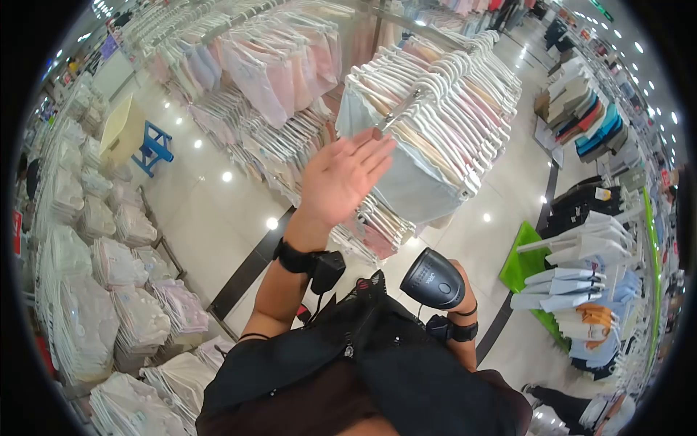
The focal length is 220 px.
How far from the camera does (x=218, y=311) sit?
127.3 cm

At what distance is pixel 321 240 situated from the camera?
0.953 ft

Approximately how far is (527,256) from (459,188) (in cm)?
180.0

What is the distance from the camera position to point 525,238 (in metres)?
1.558

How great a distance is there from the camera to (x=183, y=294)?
37.06 inches

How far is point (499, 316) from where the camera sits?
140.9 centimetres

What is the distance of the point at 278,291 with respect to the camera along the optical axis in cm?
31.2

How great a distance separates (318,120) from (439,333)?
2.221 ft

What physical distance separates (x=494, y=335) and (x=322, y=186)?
6.107 ft

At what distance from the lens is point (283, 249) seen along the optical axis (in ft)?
0.934

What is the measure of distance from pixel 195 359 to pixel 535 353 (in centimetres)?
307.3

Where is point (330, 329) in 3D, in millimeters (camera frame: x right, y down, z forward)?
(-33, 150, 277)

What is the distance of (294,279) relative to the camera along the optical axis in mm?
306

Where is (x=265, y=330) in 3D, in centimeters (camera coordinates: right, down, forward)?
(-13.0, 16.4, 28.1)

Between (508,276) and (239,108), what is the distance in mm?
2082

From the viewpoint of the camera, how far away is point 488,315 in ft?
4.653

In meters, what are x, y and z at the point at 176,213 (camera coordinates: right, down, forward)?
(-1.528, -0.047, 1.472)

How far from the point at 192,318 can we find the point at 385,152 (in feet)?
4.131
